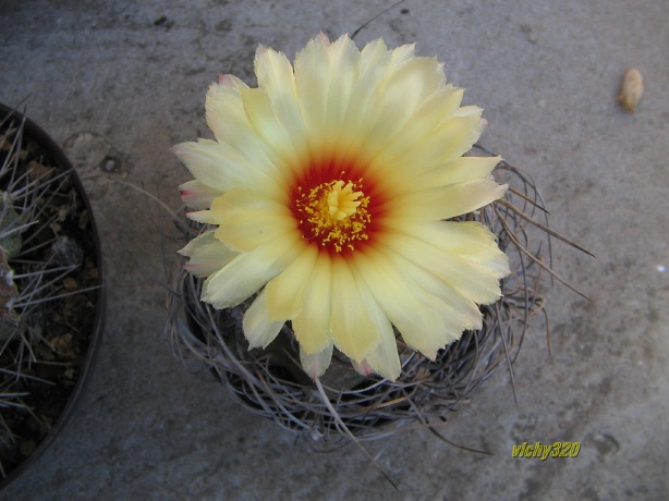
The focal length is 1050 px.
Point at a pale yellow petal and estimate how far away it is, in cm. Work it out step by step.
Position in the image: (453, 268)
Endpoints: (389, 239), (500, 290)
Apparent span = √((500 − 389)² + (290 − 239)²) = 122 px
Actual span ≈ 2.5 cm
Depth = focal length × actual span / apparent span = 1050 × 2.5 / 122 = 21.5 cm
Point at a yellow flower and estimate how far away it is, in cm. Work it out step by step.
Position in the image: (344, 205)
Endpoints: (259, 48), (433, 358)
Apparent span = √((433 − 259)² + (358 − 48)²) = 355 px
Actual span ≈ 7.2 cm
Depth = focal length × actual span / apparent span = 1050 × 7.2 / 355 = 21.3 cm
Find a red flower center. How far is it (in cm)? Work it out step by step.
Position in the image: (335, 206)
Endpoints: (314, 162), (355, 249)
Apparent span = √((355 − 314)² + (249 − 162)²) = 96 px
Actual span ≈ 2.1 cm
Depth = focal length × actual span / apparent span = 1050 × 2.1 / 96 = 23.0 cm
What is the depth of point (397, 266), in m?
0.22
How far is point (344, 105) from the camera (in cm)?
21.4
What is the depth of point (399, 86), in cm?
21.1
